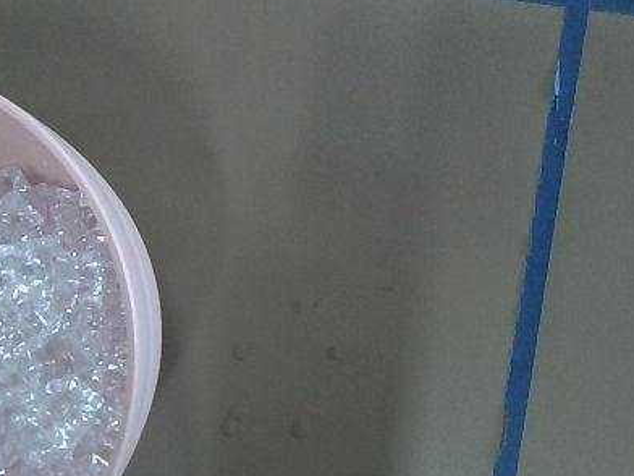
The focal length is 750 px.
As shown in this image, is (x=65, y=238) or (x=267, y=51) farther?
(x=267, y=51)

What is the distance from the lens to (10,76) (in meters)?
0.362

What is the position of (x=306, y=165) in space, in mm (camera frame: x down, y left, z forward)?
(-33, 5, 337)

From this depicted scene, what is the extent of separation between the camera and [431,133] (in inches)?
12.88

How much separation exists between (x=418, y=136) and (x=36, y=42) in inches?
7.30

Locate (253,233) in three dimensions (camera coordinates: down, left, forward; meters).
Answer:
(-0.002, 0.029, 0.342)

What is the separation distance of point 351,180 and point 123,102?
0.113m

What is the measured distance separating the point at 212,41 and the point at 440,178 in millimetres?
122

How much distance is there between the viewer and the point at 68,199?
1.065 feet

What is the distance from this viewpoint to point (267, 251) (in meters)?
0.341

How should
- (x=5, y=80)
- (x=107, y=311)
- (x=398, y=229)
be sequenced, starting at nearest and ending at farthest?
(x=107, y=311) < (x=398, y=229) < (x=5, y=80)

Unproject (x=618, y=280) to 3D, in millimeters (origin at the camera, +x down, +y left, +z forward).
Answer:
(19, -129, 314)

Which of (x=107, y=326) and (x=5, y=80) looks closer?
(x=107, y=326)

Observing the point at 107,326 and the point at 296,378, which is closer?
the point at 107,326

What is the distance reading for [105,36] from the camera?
0.353m

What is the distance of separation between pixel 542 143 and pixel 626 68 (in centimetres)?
4.8

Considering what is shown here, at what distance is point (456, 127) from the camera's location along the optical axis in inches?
12.80

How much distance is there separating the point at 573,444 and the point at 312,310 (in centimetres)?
12.7

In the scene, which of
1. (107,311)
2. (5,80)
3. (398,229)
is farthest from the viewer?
(5,80)

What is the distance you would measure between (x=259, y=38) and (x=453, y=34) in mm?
88

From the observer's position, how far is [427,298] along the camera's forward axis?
32.9cm

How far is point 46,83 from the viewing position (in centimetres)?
35.9

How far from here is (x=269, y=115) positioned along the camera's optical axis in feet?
1.115
